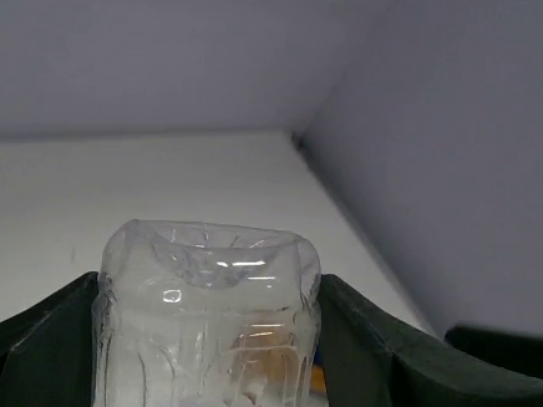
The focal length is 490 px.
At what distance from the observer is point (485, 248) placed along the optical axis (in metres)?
0.715

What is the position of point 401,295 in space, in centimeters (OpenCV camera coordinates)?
(20.1, 14.3, 76.7)

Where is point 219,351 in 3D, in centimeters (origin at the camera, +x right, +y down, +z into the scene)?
(-1.4, 4.1, 13.1)

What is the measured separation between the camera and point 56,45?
1.838ft

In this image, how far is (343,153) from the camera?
893 millimetres

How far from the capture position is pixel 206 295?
13.4 cm

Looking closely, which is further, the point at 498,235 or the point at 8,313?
the point at 498,235

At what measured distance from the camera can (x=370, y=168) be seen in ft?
2.792

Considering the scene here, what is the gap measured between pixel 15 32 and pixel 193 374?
52.9cm

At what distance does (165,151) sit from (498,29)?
1.595 ft

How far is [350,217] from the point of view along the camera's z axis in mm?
866

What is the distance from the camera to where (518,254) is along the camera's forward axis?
0.682 metres

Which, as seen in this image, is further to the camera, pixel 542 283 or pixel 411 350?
pixel 542 283

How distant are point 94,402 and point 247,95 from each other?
720 mm

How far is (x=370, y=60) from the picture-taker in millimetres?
828

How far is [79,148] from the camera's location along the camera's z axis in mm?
657

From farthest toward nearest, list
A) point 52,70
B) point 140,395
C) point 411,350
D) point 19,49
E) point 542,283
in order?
point 542,283 → point 52,70 → point 19,49 → point 140,395 → point 411,350

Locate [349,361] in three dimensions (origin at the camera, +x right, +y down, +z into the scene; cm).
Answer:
(1.7, 3.5, 10.8)

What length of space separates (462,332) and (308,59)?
0.625 meters

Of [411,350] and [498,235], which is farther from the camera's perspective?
[498,235]

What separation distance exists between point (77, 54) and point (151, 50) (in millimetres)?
96

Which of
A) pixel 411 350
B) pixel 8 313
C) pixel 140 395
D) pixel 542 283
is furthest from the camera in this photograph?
pixel 542 283
